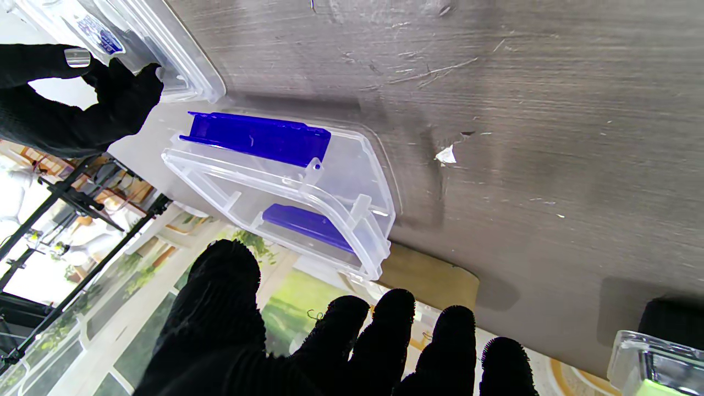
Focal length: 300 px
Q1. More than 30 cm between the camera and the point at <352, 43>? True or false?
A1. False

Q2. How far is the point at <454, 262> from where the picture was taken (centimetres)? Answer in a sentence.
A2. Looking through the camera, the point at <454, 262> is about 31.7 cm away.

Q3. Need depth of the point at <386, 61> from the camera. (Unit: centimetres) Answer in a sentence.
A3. The z-distance from the camera to the point at <386, 61> is 15.5 cm.

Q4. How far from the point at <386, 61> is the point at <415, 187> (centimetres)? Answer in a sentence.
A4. Going straight from the point at <415, 187> to the point at <386, 61> covers 10.8 cm.

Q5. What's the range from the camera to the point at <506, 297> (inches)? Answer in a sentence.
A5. The distance between the lens and the point at <506, 297> is 12.8 in.

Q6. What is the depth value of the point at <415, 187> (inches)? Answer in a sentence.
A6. From the lens, the point at <415, 187> is about 9.4 in away.

